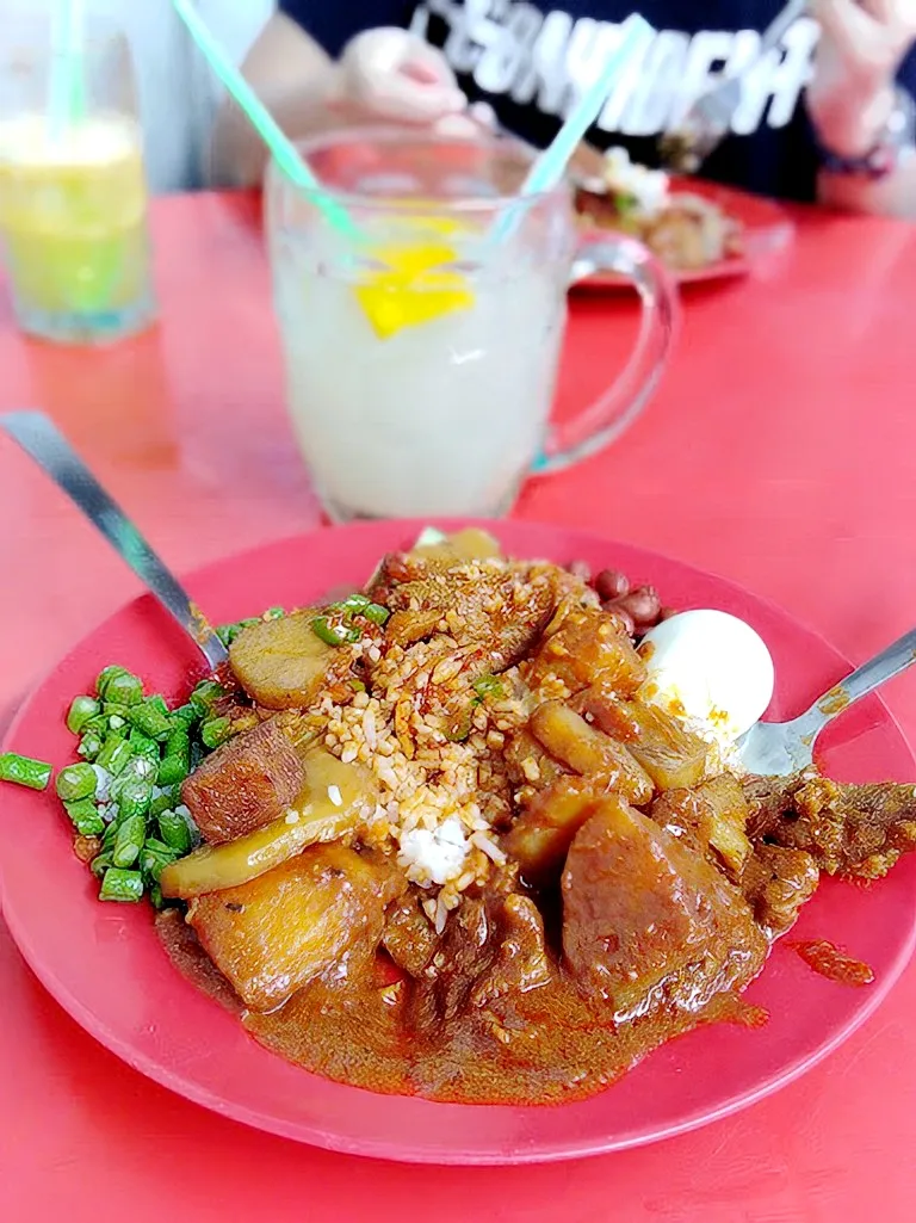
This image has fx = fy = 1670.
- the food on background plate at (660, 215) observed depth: 780 mm.
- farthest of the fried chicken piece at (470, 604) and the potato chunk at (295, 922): The fried chicken piece.
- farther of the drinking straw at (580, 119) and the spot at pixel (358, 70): The spot at pixel (358, 70).
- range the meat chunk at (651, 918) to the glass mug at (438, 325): 218 mm.
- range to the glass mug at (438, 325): 541 mm.
